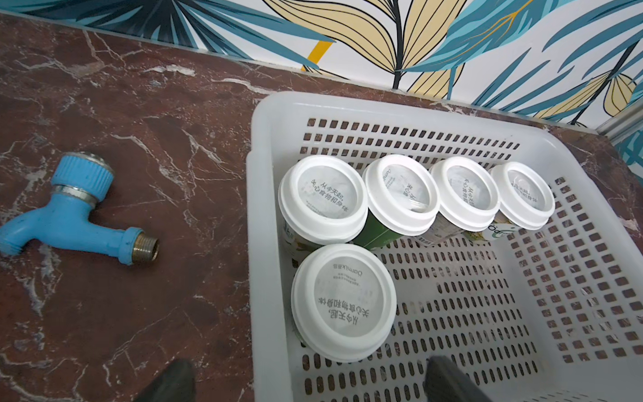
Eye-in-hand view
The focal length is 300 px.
> camera to the surface at [133, 246] longer than camera to the surface at [322, 339]? (Y/N)
Y
> Is the surface at [393, 390] farther from the camera than the surface at [487, 337], or is it the other way around?
surface at [487, 337]
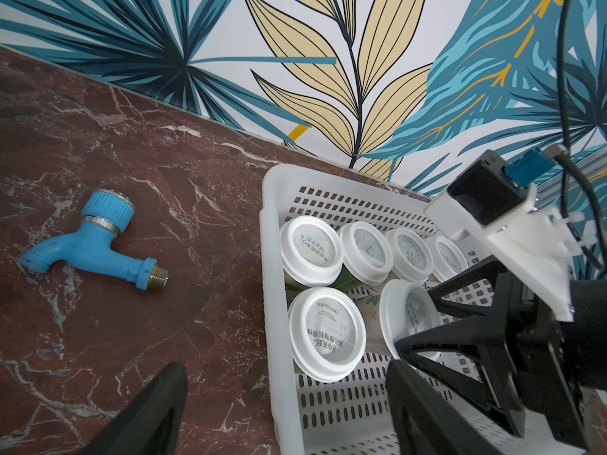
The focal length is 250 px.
> camera to the surface at [206, 175] longer than camera to the surface at [517, 120]? (Y/N)
N
> Is the surface at [437, 411] farther from the camera than the surface at [389, 157], or is it the other way around?
surface at [389, 157]
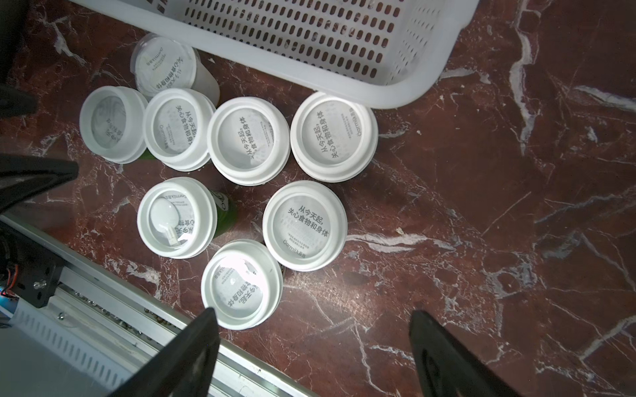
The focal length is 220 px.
> camera to the surface at [337, 336] longer than camera to the surface at [61, 306]? (Y/N)
N
> Is the surface at [260, 293] farther from the camera than the surface at [252, 214], or is it the other way around?
surface at [252, 214]
